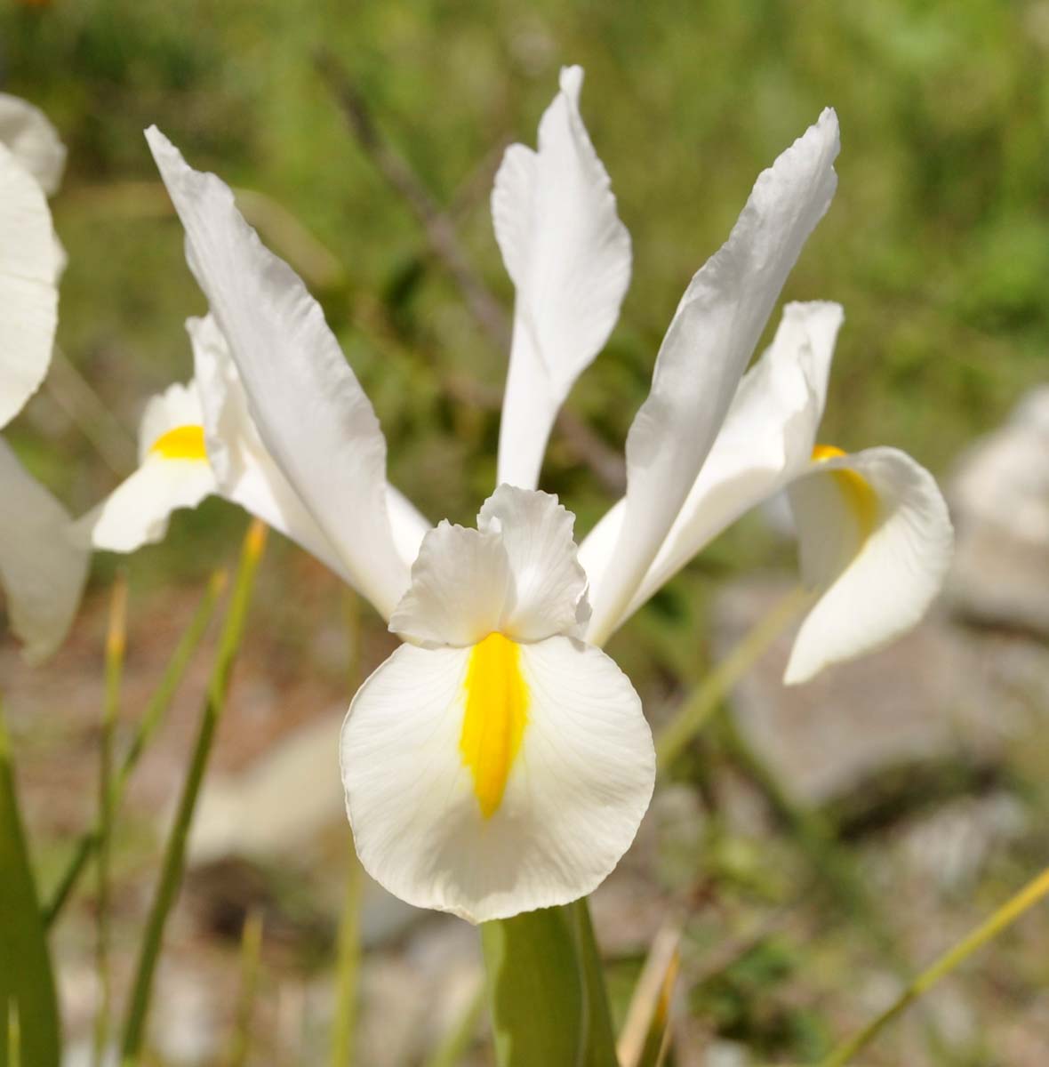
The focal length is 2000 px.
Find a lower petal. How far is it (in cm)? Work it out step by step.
Pixel: (495, 774)
Edges: (346, 801), (651, 746)
Size in pixels = √((651 - 346)² + (801 - 746)²) = 310 px
Real size ≈ 2.9 cm
Depth = focal length · real size / size in pixels = 2000 · 2.9 / 310 = 18.7 cm
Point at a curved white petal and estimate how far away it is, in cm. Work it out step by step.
Pixel: (712, 357)
Edges: (588, 638), (823, 113)
Size in pixels = √((823 - 588)² + (638 - 113)²) = 575 px
Real size ≈ 5.7 cm
Depth = focal length · real size / size in pixels = 2000 · 5.7 / 575 = 19.8 cm
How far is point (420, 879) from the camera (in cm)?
18.3
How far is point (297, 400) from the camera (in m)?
0.202
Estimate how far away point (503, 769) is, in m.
0.184
